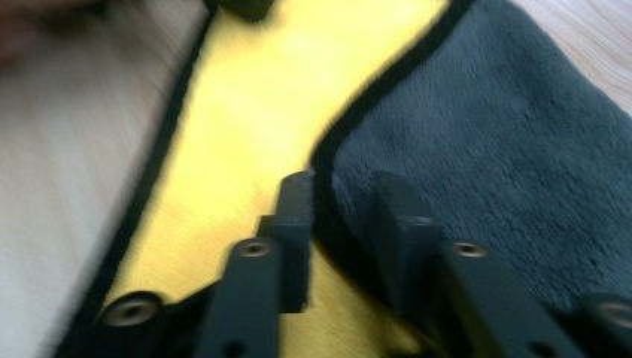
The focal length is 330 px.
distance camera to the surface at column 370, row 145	4.7 in
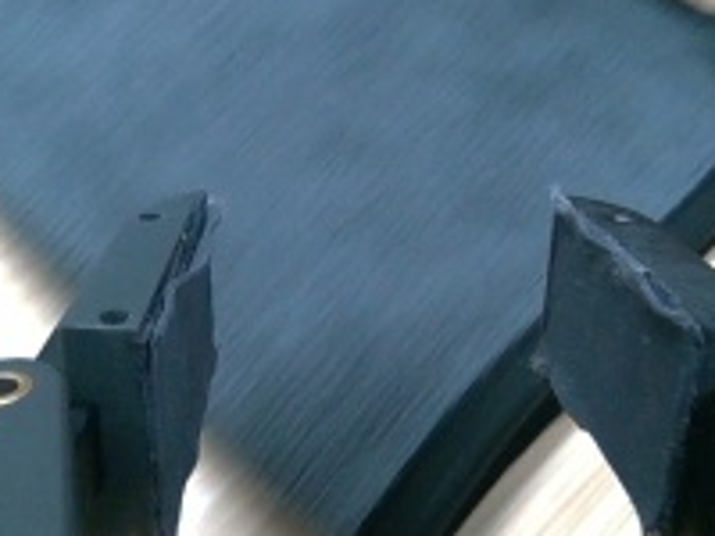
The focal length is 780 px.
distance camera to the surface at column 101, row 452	2.9 in
